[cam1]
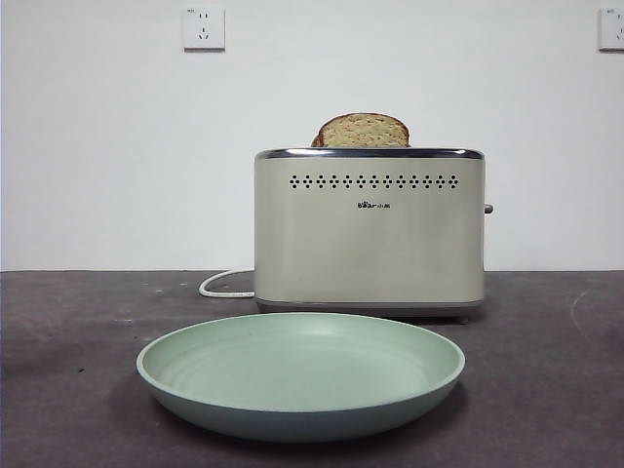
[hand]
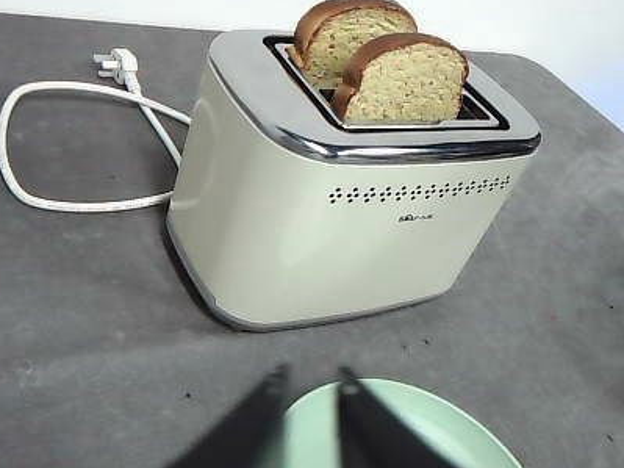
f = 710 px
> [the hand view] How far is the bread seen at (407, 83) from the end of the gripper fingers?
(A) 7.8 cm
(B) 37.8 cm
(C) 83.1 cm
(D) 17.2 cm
(B)
